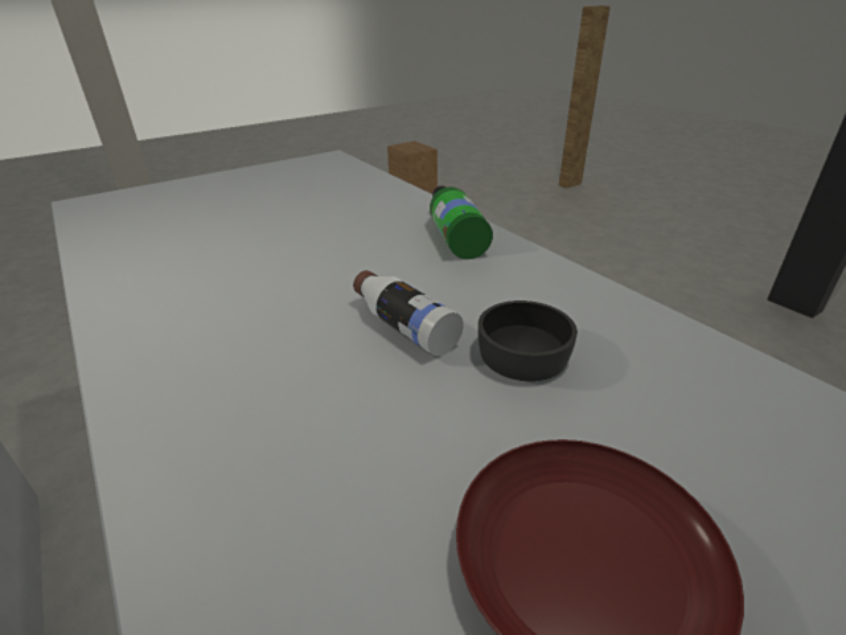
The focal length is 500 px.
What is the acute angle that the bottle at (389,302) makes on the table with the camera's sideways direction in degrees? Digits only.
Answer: 50
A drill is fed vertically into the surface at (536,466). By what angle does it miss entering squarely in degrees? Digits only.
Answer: 35
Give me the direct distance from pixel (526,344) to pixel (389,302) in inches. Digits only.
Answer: 6
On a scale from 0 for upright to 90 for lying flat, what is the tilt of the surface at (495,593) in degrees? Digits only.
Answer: 62
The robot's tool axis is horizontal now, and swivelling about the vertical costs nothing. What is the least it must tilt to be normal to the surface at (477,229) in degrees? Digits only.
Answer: 0
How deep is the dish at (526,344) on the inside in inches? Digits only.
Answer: 1
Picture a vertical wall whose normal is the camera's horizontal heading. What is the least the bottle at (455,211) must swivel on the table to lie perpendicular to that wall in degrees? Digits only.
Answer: 11
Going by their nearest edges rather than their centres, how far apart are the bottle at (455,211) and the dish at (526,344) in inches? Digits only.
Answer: 7
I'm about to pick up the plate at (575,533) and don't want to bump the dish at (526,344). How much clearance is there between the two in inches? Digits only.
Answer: 4
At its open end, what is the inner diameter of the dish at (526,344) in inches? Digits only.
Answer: 3
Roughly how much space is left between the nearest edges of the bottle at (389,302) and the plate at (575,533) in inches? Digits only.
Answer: 6
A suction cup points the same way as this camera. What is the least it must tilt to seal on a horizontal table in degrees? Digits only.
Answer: 57
